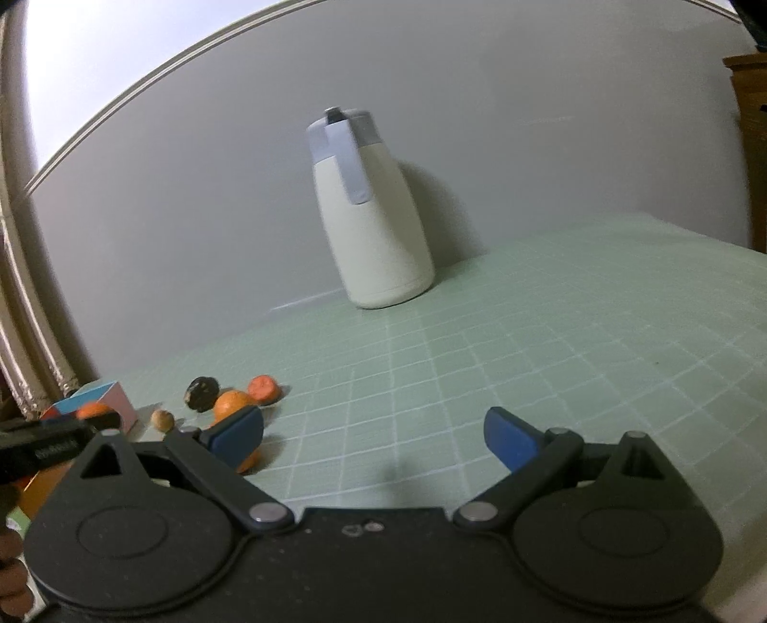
Which way, rightward or leftward in the camera's view, must the white thermos jug be slid to knock into the dark fruit at (201,394)?
Leftward.

If this photo were printed as a transparency, would the dark fruit at (201,394) appear on the right or left when viewed face-down?
Right.

